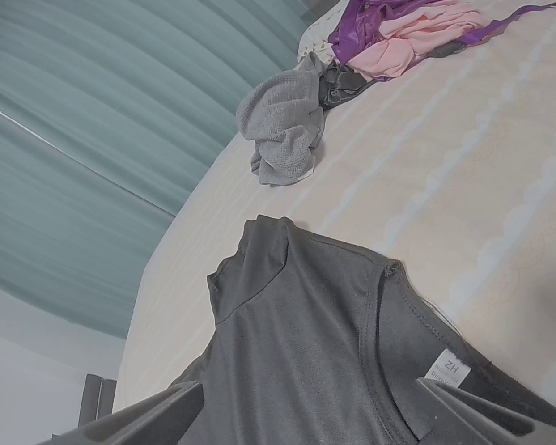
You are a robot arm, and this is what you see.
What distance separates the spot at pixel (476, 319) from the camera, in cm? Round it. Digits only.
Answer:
10
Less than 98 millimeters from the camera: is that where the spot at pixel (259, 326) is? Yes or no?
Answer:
No.
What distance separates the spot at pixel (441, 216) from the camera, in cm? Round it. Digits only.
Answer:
15
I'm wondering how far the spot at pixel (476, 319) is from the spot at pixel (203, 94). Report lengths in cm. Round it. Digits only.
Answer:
161
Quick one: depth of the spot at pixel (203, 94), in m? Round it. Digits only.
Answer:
1.35
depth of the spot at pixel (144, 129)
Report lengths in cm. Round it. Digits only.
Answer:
135
